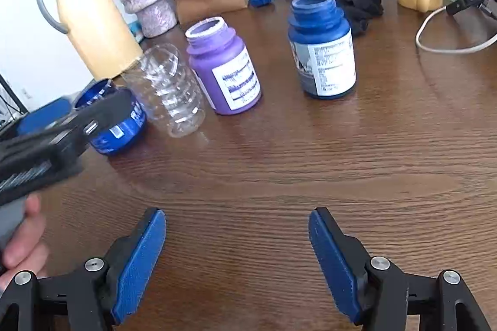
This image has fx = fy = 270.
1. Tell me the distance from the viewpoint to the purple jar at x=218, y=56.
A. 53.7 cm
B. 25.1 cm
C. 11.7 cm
B
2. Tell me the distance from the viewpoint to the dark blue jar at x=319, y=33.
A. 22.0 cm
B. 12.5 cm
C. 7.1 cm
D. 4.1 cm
A
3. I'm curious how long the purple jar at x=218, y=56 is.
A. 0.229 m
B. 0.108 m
B
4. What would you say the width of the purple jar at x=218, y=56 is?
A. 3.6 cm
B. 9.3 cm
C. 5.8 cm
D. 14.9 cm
C
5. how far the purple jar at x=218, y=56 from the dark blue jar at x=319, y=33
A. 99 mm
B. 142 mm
A
